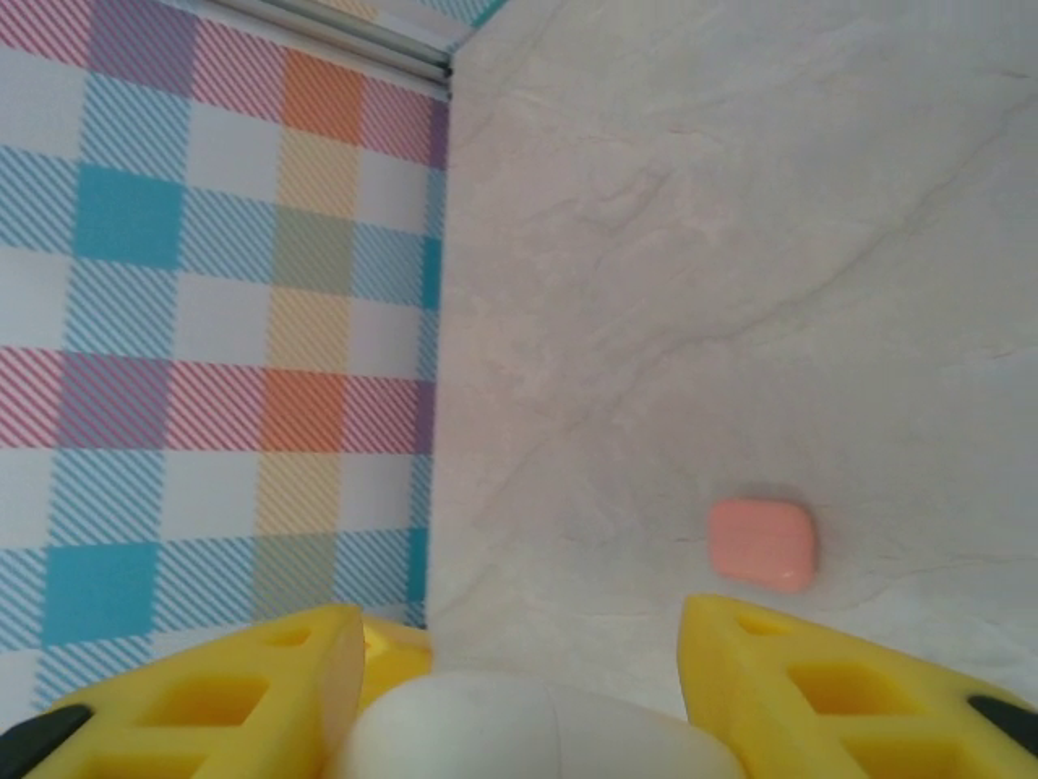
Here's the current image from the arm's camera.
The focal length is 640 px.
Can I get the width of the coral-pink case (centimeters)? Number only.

5.6

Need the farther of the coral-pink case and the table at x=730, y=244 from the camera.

table

